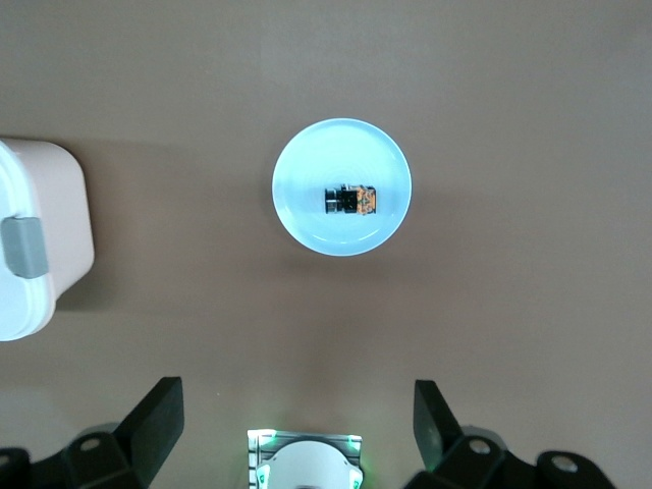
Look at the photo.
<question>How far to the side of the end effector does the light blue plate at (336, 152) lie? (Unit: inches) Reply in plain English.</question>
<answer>My estimate is 1 inch right.</answer>
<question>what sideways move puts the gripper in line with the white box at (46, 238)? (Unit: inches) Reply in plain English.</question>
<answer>12 inches left to line up with the white box at (46, 238).</answer>
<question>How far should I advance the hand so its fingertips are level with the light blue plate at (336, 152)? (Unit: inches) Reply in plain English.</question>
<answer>That'd be 15 inches.</answer>
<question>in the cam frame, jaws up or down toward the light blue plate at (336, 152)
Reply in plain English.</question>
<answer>Head up to aim at the light blue plate at (336, 152).</answer>
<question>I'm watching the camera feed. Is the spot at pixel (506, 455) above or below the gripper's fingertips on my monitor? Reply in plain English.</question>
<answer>In the image, the spot at pixel (506, 455) is below the gripper's fingertips.</answer>
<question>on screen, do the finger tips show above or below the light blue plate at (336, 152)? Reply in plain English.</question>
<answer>In the picture, the finger tips are below the light blue plate at (336, 152).</answer>
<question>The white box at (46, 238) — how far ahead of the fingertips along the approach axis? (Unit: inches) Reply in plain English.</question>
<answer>Approximately 11 inches.</answer>
